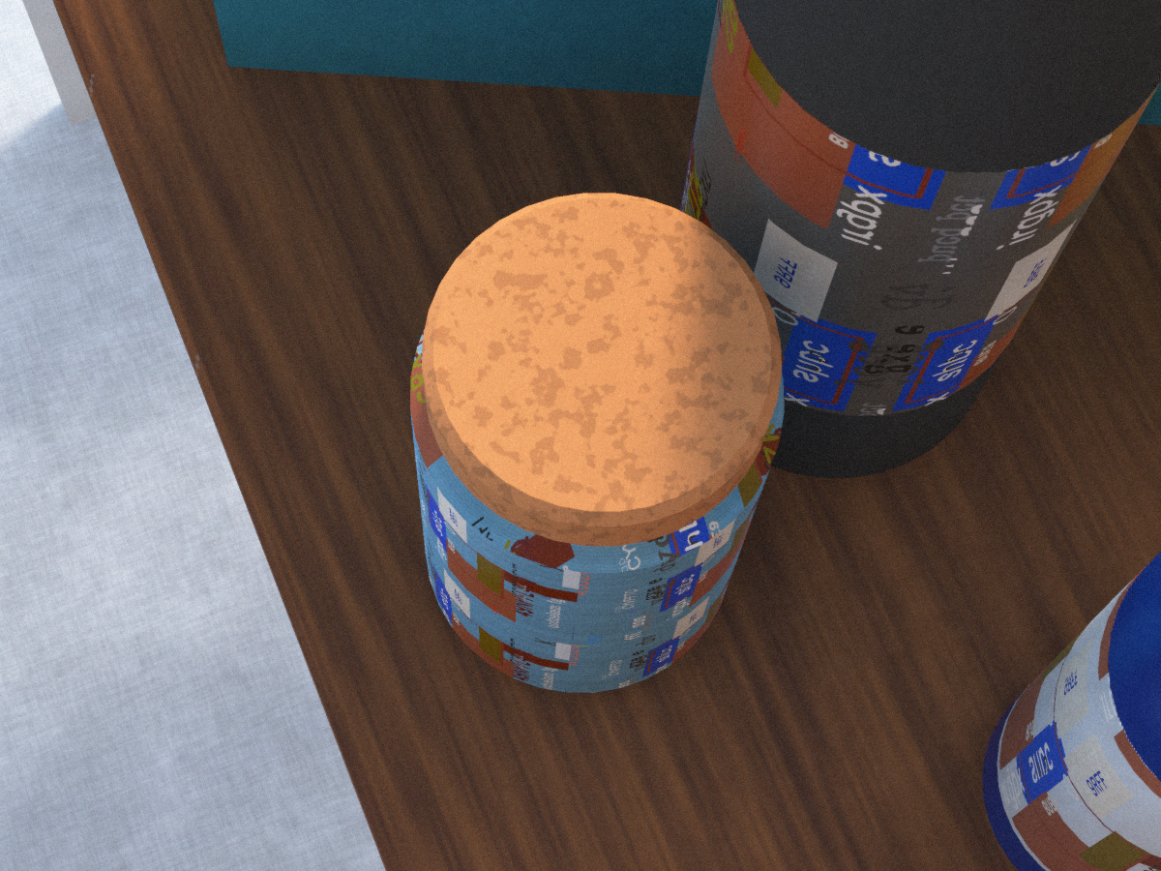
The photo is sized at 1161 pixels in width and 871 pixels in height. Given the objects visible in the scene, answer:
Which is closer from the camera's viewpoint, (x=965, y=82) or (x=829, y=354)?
(x=965, y=82)

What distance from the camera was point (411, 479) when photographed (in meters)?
0.483

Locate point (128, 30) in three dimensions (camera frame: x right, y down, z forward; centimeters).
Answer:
(-10.8, -9.7, 51.9)

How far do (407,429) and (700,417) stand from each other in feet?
0.440

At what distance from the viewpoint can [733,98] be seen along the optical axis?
372mm

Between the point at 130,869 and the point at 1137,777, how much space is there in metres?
1.069

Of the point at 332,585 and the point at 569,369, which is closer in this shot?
the point at 569,369

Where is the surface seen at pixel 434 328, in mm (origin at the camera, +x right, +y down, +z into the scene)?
(-25, -18, 370)

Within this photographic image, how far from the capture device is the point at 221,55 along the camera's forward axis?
517 mm

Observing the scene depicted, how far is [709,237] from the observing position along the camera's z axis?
1.239 feet

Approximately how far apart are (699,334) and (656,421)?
0.018 metres

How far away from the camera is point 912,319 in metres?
0.401

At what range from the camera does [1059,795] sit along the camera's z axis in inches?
16.11

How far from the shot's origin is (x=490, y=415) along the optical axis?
36.5 centimetres

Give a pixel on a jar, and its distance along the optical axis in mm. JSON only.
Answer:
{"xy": [592, 436], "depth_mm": 364}

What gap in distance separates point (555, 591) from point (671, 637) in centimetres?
5.4

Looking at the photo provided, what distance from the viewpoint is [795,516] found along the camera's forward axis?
0.483 meters

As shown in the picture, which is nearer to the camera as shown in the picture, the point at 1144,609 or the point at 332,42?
the point at 1144,609
